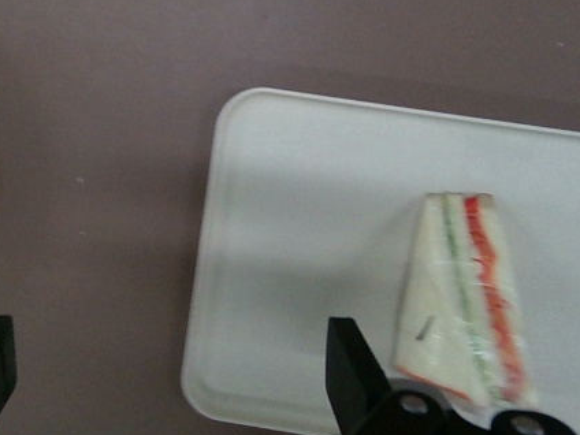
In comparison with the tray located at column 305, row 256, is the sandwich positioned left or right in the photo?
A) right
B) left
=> A)
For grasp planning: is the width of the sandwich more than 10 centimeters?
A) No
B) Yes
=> A)
